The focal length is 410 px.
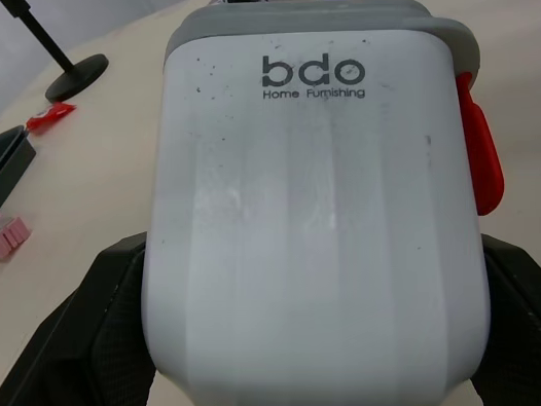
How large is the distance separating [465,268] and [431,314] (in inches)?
0.40

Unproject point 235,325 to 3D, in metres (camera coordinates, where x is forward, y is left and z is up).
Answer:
(0.063, 0.006, -0.019)

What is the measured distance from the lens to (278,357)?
6.1 centimetres

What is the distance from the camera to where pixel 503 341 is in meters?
0.067

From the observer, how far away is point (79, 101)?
0.505m

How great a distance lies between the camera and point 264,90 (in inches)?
3.03

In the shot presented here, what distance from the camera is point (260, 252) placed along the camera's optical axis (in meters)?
0.065

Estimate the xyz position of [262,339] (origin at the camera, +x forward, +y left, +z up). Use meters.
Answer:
(0.062, 0.001, -0.021)

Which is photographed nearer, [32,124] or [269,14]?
[269,14]

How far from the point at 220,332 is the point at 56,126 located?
19.58 inches

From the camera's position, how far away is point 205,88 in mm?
79

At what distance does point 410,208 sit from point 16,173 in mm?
445

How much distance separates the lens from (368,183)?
0.068 meters

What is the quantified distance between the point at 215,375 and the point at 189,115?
1.85 inches

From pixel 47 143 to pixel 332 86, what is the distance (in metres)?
0.462

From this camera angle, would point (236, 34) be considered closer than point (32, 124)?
Yes

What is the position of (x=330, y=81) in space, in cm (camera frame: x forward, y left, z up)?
(7.6, -1.1, 2.3)

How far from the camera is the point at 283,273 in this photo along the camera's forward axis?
6.3cm

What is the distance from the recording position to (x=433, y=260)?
64mm

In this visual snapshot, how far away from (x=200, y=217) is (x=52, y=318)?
2.8 cm

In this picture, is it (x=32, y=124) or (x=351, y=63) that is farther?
(x=32, y=124)
